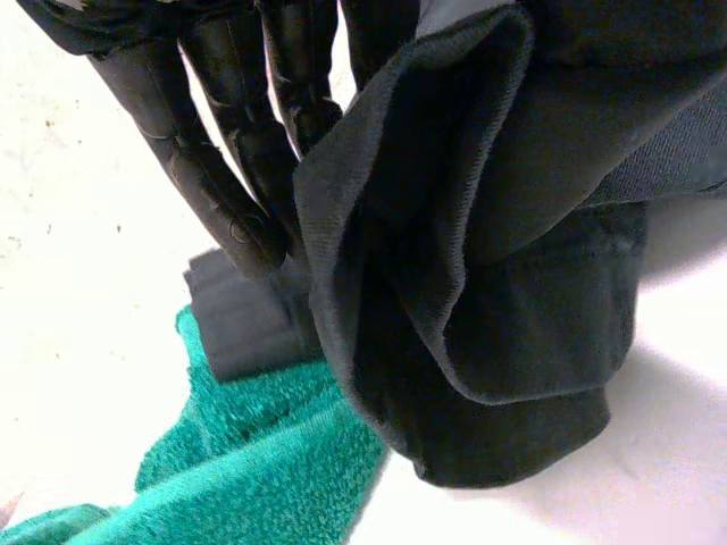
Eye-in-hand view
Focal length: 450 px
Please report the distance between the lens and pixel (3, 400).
Maybe 0.49 metres.

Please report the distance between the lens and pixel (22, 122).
Maybe 0.45 metres.

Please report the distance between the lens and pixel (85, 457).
Maybe 0.46 metres.

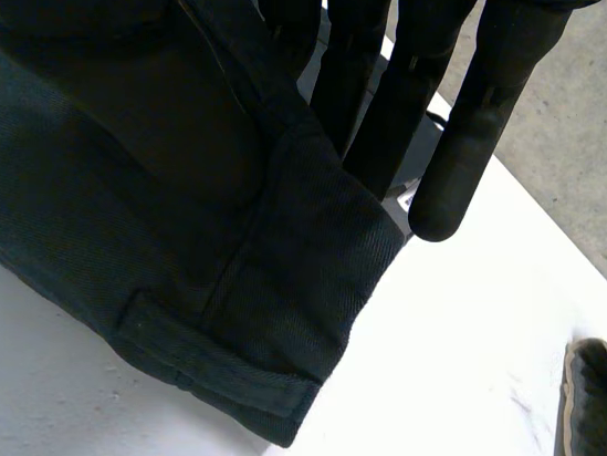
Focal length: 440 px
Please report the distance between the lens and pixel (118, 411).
Maybe 0.15 metres.

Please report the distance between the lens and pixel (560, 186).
Maybe 0.56 metres.

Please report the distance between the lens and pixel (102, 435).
Maybe 0.14 metres.

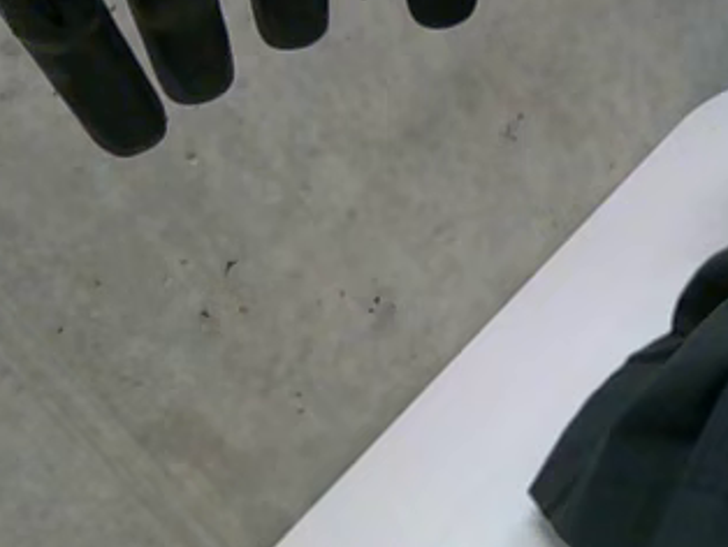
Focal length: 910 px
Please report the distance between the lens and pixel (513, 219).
Maybe 0.77 metres.

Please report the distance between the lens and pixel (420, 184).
Maybe 0.73 metres.

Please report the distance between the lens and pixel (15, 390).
Maybe 0.57 metres.

